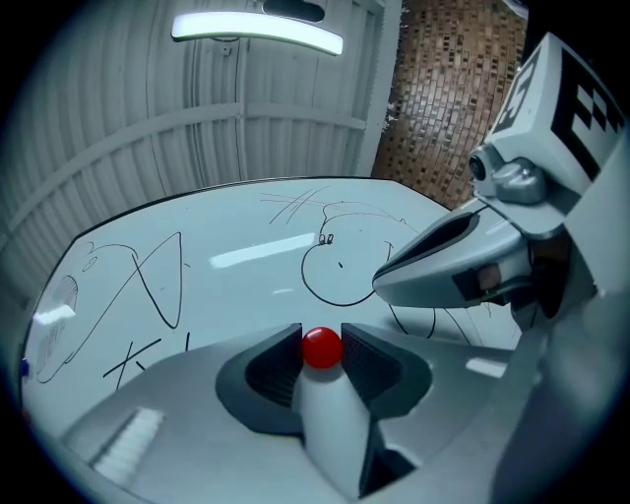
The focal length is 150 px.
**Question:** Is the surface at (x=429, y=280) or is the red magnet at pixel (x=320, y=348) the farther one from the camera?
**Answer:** red magnet at pixel (x=320, y=348)

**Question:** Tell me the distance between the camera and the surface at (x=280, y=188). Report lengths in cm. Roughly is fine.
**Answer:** 33

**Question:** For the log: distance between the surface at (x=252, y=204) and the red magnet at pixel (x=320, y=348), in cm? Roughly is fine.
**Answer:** 25

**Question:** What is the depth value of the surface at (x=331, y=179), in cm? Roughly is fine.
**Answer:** 44

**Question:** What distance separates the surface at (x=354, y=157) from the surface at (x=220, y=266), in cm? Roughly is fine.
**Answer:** 214

